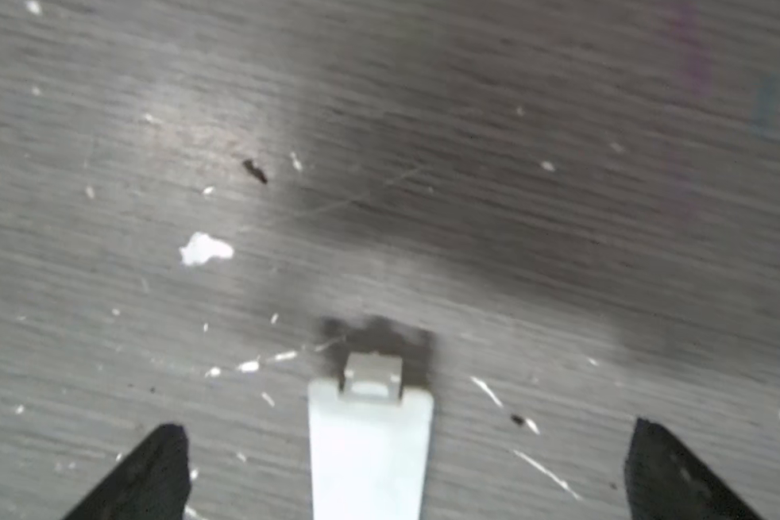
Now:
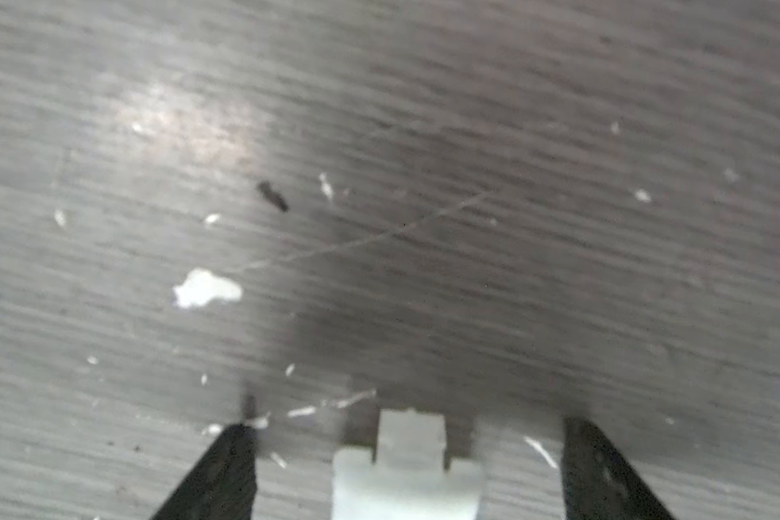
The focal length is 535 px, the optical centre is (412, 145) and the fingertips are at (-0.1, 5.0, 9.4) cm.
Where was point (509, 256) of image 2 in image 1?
[445, 218]
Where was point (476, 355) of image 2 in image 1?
[425, 303]
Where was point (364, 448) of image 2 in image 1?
[333, 384]
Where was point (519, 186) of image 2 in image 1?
[448, 159]
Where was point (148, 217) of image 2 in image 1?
[158, 190]
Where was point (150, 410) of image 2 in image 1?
[162, 355]
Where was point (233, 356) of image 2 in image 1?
[228, 306]
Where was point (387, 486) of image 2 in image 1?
[353, 420]
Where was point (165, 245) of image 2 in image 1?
[172, 213]
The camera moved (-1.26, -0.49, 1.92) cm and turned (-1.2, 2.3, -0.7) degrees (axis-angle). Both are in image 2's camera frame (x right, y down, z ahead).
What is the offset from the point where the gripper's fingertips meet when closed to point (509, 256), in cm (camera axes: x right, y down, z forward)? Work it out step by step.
Match in image 1: (445, 218)
Lens distortion: small
Without the rotation = (445, 218) rotated by (1.2, -2.3, 0.7) degrees = (423, 207)
Disparity in x = 423 − 509 = -86 px
Pixels from centre = 423 − 412 = 11 px
Depth = (focal length × move right − pixels from centre × move ahead) ÷ disparity = (535 × (-1.26) − 11 × 1.92) ÷ (-86) = (-674.1 − 21.12) ÷ (-86) = -695.22 ÷ (-86) = 8.1 cm
Right of the camera = (x − centre x) × depth ÷ focal length = (509 − 412) × 8.1 ÷ 535 = 1.5 cm
Down from the camera = (y − centre y) × depth ÷ focal length = (256 − 145) × 8.1 ÷ 535 = 1.7 cm
From the fingertips = (right, down, depth) − fingertips = (1.5, 1.7, 8.1) − (-0.1, 5.0, 9.4) = (1.6, -3.3, -1.3) cm
Between the fingers? no
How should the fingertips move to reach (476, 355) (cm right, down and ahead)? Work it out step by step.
Match in image 1: (425, 303)
Lens distortion: small
Without the rotation = (425, 303) rotated by (1.2, -2.3, 0.7) degrees = (402, 291)
Disparity in x = 402 − 476 = -74 px
Pixels from centre = 402 − 412 = -10 px
Depth = (focal length × move right − pixels from centre × move ahead) ÷ disparity = (535 × (-1.26) − (-10) × 1.92) ÷ (-74) = (-674.1 − (-19.2)) ÷ (-74) = -654.9 ÷ (-74) = 8.8 cm
Right of the camera ≈ 1.1 cm
Down from the camera ≈ 3.2 cm
From the fingertips = (right, down, depth) − fingertips = (1.1, 3.2, 8.8) − (-0.1, 5.0, 9.4) = (1.2, -1.8, -0.6) cm
Between the fingers? no
